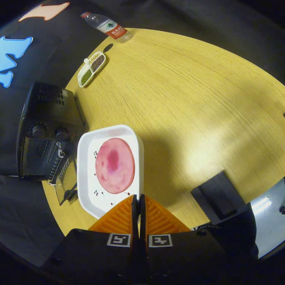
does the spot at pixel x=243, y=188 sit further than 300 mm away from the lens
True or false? False
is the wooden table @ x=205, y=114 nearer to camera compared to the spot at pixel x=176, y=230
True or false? False
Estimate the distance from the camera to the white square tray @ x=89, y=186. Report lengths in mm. ~217 mm
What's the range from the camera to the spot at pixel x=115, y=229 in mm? ~77 mm
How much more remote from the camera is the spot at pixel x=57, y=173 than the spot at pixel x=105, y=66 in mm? ~63 mm
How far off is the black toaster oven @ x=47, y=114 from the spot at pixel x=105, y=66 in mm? ~260 mm
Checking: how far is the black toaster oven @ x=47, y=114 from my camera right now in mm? ~269 mm
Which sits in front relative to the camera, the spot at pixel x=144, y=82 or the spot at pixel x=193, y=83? The spot at pixel x=193, y=83
